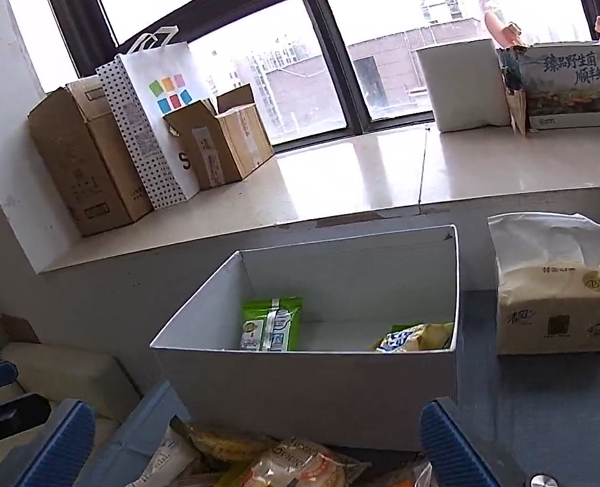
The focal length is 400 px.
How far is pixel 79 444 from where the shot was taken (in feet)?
0.28

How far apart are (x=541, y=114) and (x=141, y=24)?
114.3cm

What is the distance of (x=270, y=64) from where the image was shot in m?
1.02

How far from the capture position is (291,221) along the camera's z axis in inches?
21.66

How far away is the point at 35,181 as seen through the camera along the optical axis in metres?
0.88

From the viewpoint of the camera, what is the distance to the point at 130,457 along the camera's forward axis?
0.38 m

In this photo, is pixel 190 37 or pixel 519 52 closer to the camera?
pixel 519 52

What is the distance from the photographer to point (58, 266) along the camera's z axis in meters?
0.82

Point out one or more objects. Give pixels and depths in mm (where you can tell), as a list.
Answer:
- clear-wrapped round rice cracker pack [300,486]
- white tissue pack [559,301]: 317 mm

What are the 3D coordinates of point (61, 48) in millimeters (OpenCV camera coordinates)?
(-755, -682, 1021)

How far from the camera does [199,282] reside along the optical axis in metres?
0.65

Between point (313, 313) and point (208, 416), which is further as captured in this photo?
point (313, 313)

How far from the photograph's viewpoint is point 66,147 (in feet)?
2.78

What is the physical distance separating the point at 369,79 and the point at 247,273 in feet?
2.24

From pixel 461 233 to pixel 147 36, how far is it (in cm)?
86.8

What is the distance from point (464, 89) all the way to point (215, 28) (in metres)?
0.69

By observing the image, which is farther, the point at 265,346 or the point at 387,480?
the point at 265,346

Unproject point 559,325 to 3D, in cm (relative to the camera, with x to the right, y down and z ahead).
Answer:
(26.3, 7.2, 32.6)
